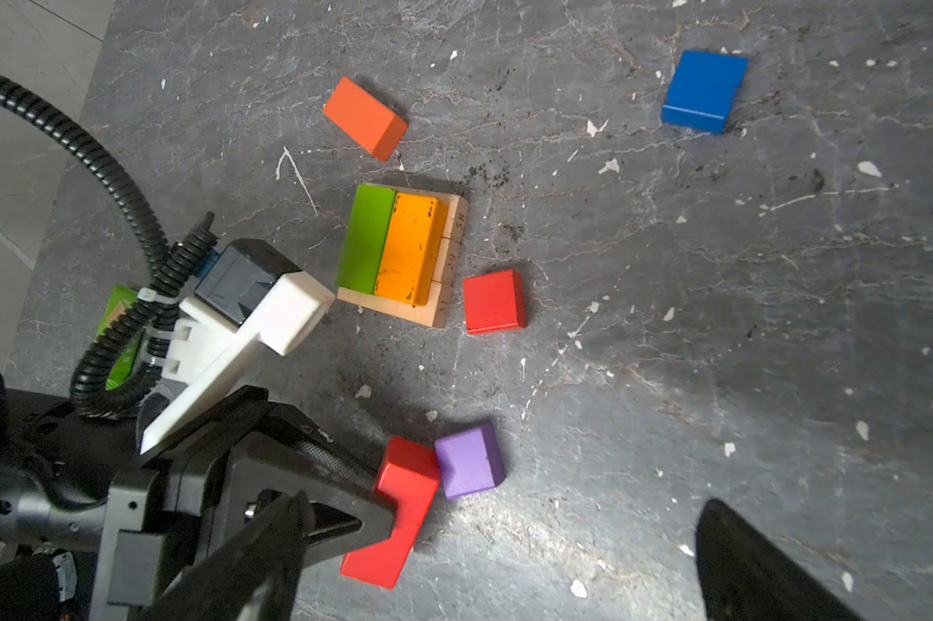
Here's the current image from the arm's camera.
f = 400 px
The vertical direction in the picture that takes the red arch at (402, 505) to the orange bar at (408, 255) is up.
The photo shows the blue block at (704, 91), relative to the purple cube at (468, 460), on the right.
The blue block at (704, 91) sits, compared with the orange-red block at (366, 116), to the right in the photo.
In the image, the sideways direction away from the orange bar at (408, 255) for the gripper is right.
